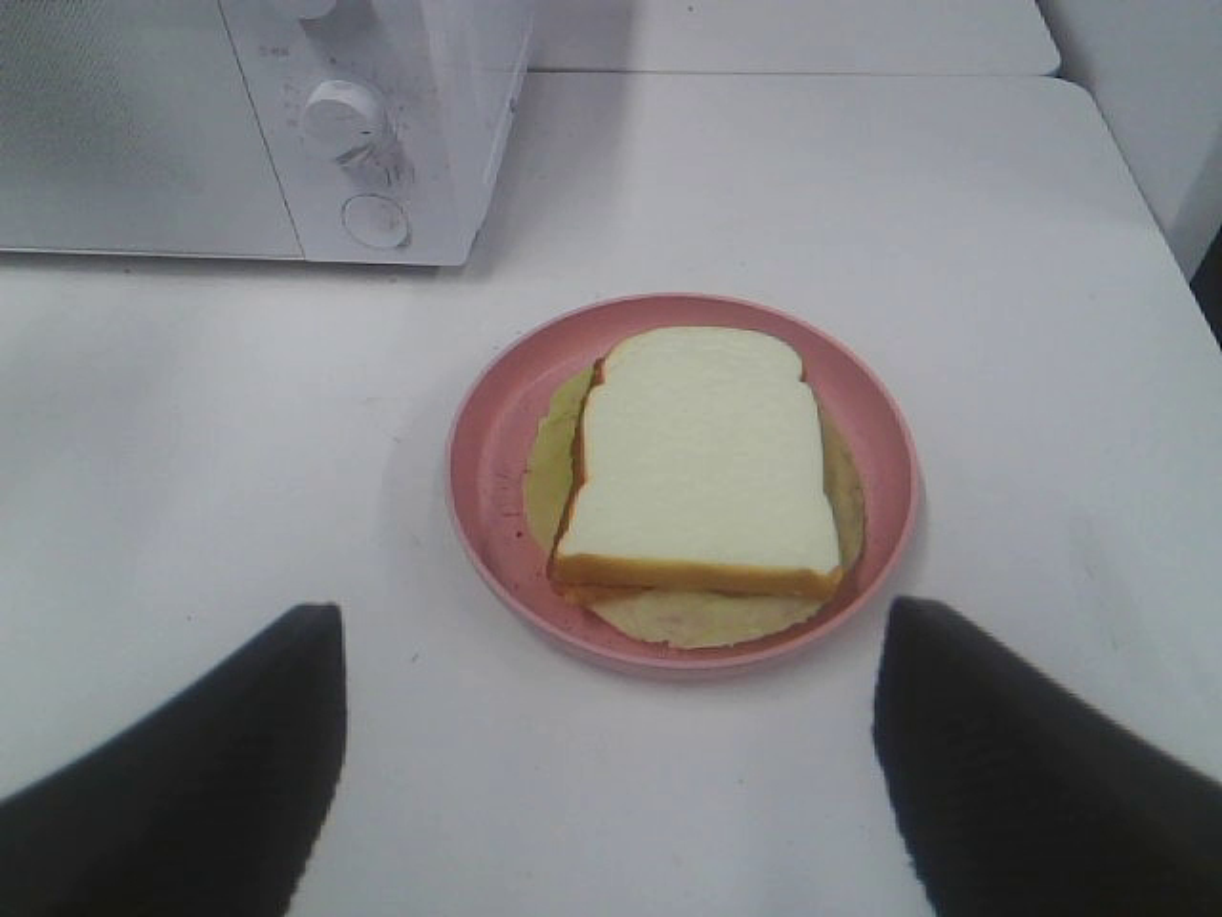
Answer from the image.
Is a gripper opening of 8 centimeters wide enough to fit around the pink plate near <506, 402>? Write 1 for yes and 0 for no.
0
As the frame is displayed, does the pink plate near <506, 402> sit down or up from the microwave near <210, 128>?
Down.
Does the microwave near <210, 128> have to shift right or left so it's in the horizontal middle of the photo?
Right.
In this wrist-camera shot, is the microwave near <210, 128> to the right or the left of the pink plate near <506, 402>?
Left.
